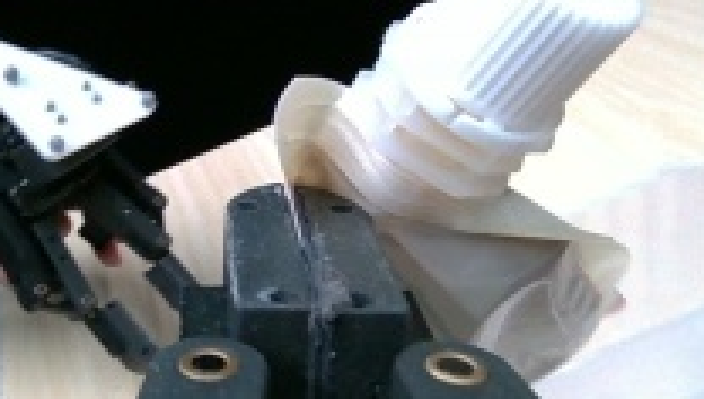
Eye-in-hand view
As far as I can tell, point column 698, row 262 is 30.6 centimetres from the camera.
Seen from the camera, point column 72, row 89 lies at a depth of 29.7 centimetres.
The depth of point column 600, row 211 is 28.8 centimetres.
In this image, the depth of point column 79, row 289 is roughly 32.1 centimetres.
From point column 445, row 92 to point column 79, row 289 it is 27.0 centimetres.
The distance between the lens and point column 445, row 92 is 9.3 centimetres.
